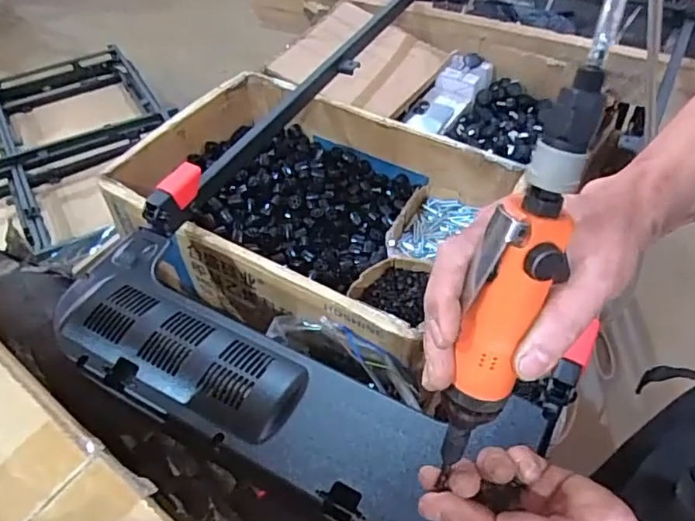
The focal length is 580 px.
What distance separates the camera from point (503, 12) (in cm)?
110.3

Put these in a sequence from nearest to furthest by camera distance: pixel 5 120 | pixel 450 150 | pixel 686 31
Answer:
1. pixel 450 150
2. pixel 686 31
3. pixel 5 120

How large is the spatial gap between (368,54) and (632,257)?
833 millimetres

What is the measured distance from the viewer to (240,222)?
867 millimetres

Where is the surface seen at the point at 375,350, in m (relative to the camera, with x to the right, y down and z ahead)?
(0.031, 0.102, 0.656)

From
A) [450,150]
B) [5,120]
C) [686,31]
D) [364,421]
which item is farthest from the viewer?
[5,120]

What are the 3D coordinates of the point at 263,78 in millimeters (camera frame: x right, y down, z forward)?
(-140, -303, 960)

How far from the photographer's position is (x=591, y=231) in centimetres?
32.4

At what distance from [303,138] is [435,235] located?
28.8 centimetres

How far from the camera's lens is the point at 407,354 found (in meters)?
0.635

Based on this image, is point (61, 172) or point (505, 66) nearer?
point (505, 66)

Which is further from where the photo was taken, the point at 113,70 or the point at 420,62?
the point at 113,70

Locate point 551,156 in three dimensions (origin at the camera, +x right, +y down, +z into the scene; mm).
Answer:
(96, -49, 271)

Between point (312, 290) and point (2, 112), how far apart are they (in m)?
2.039

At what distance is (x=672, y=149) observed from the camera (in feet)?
1.232

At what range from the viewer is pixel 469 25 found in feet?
3.586

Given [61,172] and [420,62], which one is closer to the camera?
[420,62]

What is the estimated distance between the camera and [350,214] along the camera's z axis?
0.909 metres

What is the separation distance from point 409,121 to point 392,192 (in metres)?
0.172

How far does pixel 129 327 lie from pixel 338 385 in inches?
8.17

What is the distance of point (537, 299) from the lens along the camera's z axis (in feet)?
0.987

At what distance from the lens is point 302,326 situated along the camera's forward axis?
2.243ft

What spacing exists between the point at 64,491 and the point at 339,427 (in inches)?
12.96
